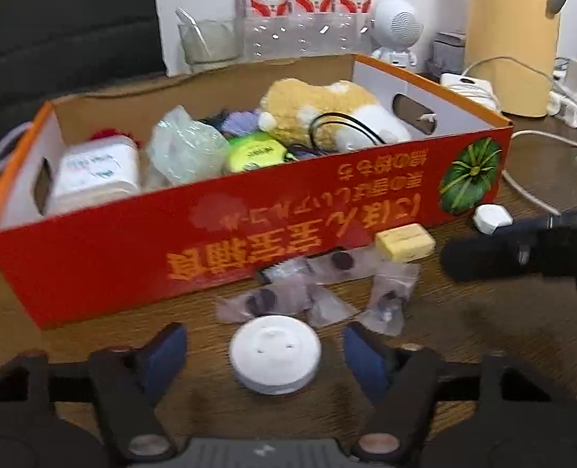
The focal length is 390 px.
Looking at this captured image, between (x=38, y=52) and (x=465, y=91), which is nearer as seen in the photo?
(x=38, y=52)

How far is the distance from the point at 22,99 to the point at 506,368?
0.490 meters

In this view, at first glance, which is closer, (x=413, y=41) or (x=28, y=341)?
(x=28, y=341)

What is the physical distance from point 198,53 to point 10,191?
350 millimetres

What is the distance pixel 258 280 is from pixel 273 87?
0.172m

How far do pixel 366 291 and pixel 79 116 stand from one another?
305 mm

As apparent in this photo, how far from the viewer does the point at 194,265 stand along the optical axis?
0.202 meters

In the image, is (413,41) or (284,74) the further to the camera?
(413,41)

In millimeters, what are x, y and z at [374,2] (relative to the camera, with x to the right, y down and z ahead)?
(140, -363, 533)

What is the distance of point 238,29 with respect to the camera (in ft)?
1.553

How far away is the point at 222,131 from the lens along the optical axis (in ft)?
1.137

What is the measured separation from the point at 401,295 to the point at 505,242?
0.071 metres

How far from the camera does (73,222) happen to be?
15.8 cm

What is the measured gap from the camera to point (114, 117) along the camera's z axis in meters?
0.344

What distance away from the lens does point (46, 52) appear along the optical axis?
0.343 meters

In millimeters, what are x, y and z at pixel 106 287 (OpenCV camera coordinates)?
(-94, 28, 188)

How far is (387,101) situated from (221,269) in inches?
10.25

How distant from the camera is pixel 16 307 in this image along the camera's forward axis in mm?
202

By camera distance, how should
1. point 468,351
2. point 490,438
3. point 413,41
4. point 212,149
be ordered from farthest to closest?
1. point 413,41
2. point 212,149
3. point 468,351
4. point 490,438

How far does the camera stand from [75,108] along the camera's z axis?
1.062 feet

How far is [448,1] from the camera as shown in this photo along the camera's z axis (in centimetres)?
56.3

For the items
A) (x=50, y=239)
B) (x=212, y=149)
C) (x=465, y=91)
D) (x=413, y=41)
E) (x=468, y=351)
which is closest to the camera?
(x=50, y=239)

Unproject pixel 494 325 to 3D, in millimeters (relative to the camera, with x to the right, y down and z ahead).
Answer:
(114, 50, 192)
